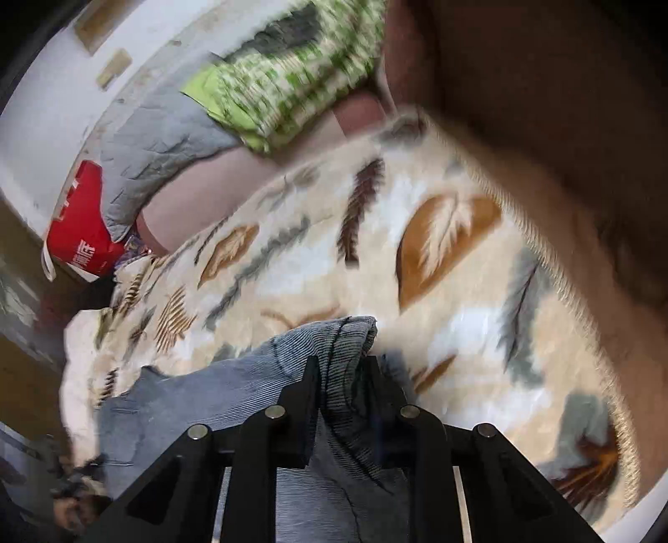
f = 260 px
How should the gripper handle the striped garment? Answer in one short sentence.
Pinch a raised fold of the fabric and lift it slowly so that it doesn't drag the cover beneath it.
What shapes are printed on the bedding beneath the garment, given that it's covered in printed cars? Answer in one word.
Leaves
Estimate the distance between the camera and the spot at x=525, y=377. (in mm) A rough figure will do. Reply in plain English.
Close to 145mm.
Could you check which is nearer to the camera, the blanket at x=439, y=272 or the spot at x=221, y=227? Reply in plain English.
That would be the blanket at x=439, y=272.
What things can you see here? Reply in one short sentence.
A leaf-patterned blanket, a blue-grey striped garment, a grey pillow, a folded green and white cloth, and a red bag are in view, with black gripper fingers in front.
